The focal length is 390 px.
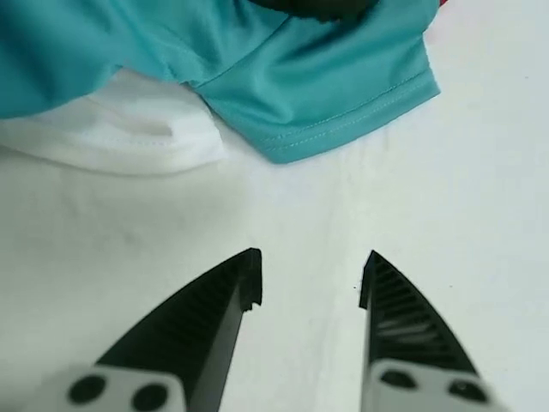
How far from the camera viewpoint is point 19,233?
17.2 cm

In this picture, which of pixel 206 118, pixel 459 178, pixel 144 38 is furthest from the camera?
pixel 459 178

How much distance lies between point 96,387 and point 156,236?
117mm

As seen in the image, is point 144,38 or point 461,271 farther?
point 461,271

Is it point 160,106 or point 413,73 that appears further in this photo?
point 413,73

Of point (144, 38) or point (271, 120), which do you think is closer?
point (144, 38)

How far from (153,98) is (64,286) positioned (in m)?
0.09

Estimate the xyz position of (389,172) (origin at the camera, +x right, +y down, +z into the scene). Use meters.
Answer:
(0.058, -0.019, 0.213)

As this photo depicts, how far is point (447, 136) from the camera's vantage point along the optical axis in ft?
0.73

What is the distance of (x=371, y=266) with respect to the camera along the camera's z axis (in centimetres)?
12.3

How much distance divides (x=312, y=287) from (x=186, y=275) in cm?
6.3

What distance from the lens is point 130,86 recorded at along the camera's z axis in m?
0.18

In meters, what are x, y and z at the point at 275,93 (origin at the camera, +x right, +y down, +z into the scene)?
(-0.004, -0.056, 0.191)

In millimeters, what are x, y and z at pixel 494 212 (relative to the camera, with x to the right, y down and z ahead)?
(122, 4, 225)

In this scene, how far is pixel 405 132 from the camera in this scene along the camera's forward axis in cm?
21.8

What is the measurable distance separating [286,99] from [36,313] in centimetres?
15.2

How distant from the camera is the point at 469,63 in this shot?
0.23 meters

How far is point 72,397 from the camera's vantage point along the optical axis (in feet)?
0.23

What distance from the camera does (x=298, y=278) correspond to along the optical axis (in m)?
0.20

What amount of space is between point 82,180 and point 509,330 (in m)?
0.24

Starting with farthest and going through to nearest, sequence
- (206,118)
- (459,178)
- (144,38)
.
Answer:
(459,178)
(206,118)
(144,38)

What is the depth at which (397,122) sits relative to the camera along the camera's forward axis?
0.22 metres
